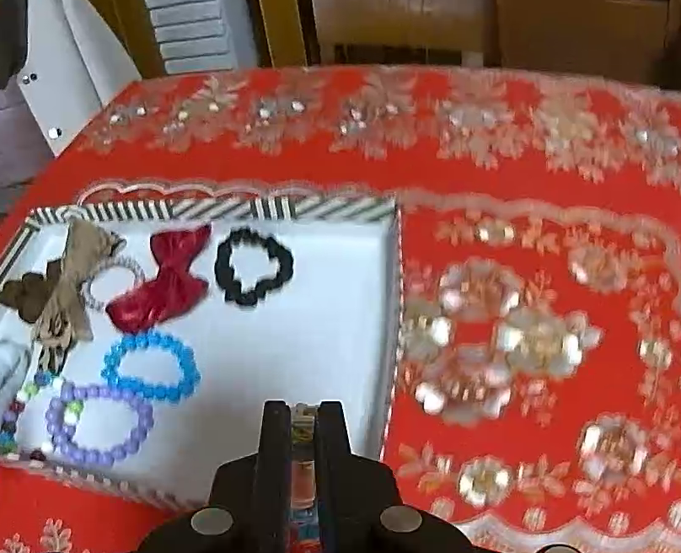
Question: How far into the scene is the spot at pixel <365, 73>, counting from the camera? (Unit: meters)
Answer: around 0.601 meters

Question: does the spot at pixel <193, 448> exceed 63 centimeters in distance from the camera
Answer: nope

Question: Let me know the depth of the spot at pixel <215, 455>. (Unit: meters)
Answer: around 0.287 meters

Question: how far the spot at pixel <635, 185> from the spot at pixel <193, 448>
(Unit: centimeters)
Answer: around 43.2 centimeters

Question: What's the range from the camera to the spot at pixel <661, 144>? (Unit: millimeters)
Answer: around 468 millimeters

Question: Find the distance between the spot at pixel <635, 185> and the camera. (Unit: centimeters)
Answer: around 42.6 centimeters

